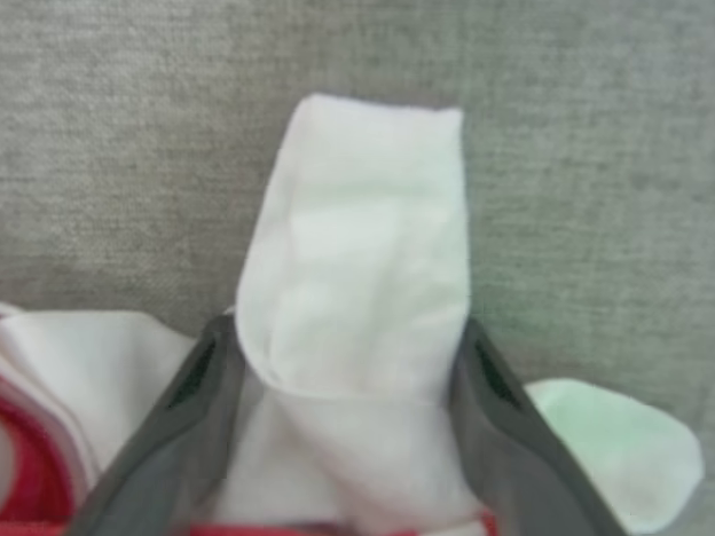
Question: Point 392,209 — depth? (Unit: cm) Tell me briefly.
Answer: The distance from the camera to point 392,209 is 8.5 centimetres.

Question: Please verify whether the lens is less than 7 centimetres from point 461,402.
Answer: no

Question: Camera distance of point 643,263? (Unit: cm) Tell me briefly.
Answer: From the viewpoint of this photo, point 643,263 is 9.6 centimetres away.

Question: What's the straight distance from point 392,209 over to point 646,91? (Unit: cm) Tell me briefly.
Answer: The distance of point 392,209 from point 646,91 is about 4.2 centimetres.

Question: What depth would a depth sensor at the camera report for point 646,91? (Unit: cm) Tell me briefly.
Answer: The range from the camera to point 646,91 is 8.7 centimetres.

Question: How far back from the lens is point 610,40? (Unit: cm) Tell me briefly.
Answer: Point 610,40 has a depth from the camera of 8.4 centimetres.

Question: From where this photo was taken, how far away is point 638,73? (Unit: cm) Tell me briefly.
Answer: Measured from the camera, point 638,73 is 8.6 centimetres away.

